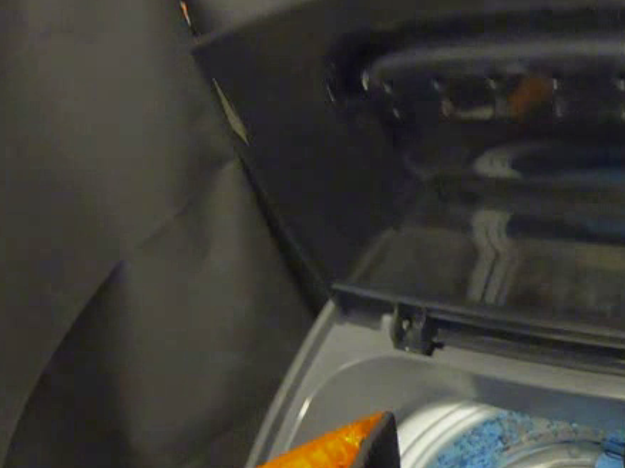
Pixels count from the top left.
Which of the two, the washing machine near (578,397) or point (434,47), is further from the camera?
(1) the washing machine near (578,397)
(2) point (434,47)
1
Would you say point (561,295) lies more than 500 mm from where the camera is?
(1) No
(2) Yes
1
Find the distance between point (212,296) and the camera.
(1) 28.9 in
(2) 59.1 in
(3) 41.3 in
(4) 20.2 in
1
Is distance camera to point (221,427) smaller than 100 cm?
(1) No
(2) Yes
2
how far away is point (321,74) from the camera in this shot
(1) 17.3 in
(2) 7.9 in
2
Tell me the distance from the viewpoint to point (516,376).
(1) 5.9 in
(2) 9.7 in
2
